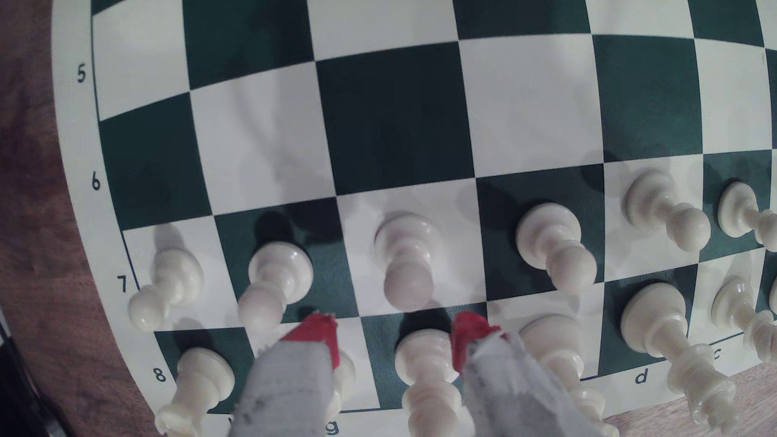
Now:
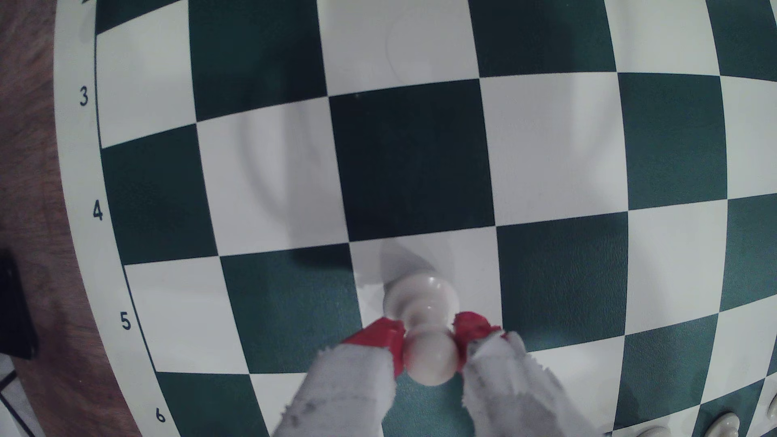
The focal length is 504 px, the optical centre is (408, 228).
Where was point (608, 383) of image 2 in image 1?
[586, 91]
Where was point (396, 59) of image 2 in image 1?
out of view
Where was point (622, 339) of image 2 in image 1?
[589, 37]
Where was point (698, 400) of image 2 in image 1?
[699, 148]
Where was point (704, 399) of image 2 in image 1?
[707, 150]
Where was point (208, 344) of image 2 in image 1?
[153, 67]
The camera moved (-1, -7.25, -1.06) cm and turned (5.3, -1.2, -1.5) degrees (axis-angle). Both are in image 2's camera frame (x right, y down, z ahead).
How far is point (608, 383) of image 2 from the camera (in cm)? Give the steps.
Same point in image 1: (586, 91)
Lens distortion: too large to triangulate
Depth: about 13.6 cm
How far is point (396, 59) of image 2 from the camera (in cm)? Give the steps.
Same point in image 1: out of view, so can't triangulate
Depth: about 11.5 cm
